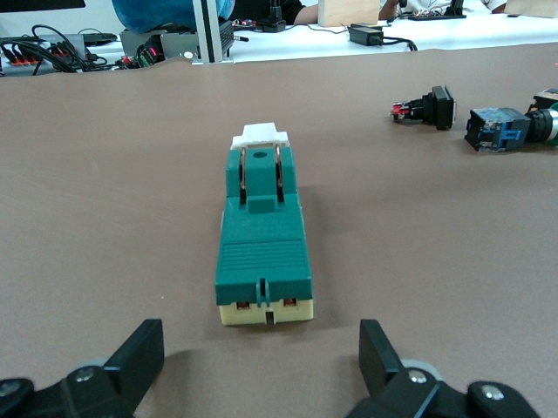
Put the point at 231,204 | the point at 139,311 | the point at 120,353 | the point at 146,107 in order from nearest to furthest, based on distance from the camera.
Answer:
the point at 120,353 < the point at 139,311 < the point at 231,204 < the point at 146,107

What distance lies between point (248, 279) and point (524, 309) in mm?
134

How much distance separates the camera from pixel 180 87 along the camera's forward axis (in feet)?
1.734

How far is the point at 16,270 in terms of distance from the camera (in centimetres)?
19.9

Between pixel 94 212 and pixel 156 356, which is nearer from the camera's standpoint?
pixel 156 356

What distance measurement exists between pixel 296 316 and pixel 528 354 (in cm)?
10.1

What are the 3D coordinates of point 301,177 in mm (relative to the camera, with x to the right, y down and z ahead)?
(16, -29, 279)

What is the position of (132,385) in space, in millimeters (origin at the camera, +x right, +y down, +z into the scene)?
(-54, 62, 121)

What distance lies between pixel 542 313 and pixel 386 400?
119mm

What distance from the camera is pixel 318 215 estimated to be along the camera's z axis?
233mm

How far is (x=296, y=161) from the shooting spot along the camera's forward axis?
0.992ft

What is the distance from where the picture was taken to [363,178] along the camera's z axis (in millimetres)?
273

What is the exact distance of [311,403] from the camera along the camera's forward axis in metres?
0.131

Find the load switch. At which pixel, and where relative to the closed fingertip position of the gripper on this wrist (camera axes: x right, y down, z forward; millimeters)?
(263,239), offset (1, -49, 3)

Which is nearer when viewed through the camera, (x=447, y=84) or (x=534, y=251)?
(x=534, y=251)

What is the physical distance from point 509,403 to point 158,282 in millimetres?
162

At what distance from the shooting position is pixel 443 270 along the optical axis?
0.186 m

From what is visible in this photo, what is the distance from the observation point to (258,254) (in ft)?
0.522
